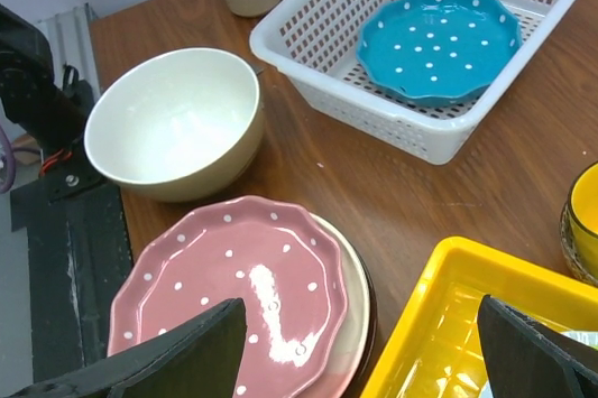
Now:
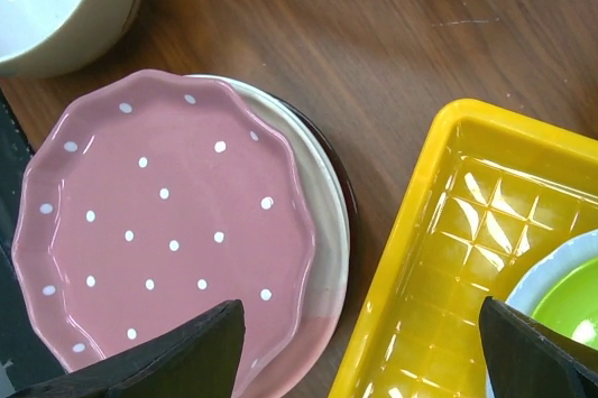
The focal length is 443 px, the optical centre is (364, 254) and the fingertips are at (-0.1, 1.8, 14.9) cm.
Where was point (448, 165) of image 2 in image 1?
[444, 288]
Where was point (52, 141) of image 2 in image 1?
[170, 232]
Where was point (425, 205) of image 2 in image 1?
[425, 312]
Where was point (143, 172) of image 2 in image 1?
[227, 259]
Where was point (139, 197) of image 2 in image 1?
[219, 276]
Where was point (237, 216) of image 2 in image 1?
[288, 294]
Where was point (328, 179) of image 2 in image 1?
[360, 276]
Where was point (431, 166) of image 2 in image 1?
[430, 279]
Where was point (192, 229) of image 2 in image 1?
[253, 300]
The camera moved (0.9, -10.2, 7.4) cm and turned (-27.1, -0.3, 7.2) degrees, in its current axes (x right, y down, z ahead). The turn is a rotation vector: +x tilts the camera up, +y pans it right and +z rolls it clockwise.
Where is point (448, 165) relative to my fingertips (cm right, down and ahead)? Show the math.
In image 1: (444, 288)
Lens distortion: small
Without the rotation = (444, 288) rotated by (27.1, 0.3, -7.2) degrees = (443, 57)
Disparity in y = 57 - 165 = -108 px
Pixels from centre = 57 - 254 = -197 px
Depth = (focal length · move down - pixels from centre · move ahead) / disparity = (443 · (-10.2) - (-197) · 7.4) / (-108) = (-4518.6 - (-1457.8)) / (-108) = -3060.8 / (-108) = 28.3 cm
Right of the camera = (x - centre x) · depth / focal length = (448 - 364) · 28.3 / 443 = 5.4 cm
Down from the camera = (y - centre y) · depth / focal length = (165 - 254) · 28.3 / 443 = -5.7 cm
Offset = (right, down, depth) - fingertips = (5.4, -5.7, 28.3) - (-0.1, 1.8, 14.9) = (5.5, -7.5, 13.4) cm
Is that point where the fingertips would close? no
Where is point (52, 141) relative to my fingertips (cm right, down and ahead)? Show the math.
In image 1: (170, 232)
Lens distortion: small
Without the rotation = (170, 232) rotated by (27.1, 0.3, -7.2) degrees = (131, 30)
Disparity in y = 30 - 141 = -111 px
Pixels from centre = 30 - 254 = -224 px
Depth = (focal length · move down - pixels from centre · move ahead) / disparity = (443 · (-10.2) - (-224) · 7.4) / (-111) = (-4518.6 - (-1657.6)) / (-111) = -2861 / (-111) = 25.8 cm
Right of the camera ≈ -18.5 cm
Down from the camera ≈ -6.7 cm
Offset = (right, down, depth) - fingertips = (-18.5, -6.7, 25.8) - (-0.1, 1.8, 14.9) = (-18.4, -8.5, 10.9) cm
Is that point where the fingertips would close? no
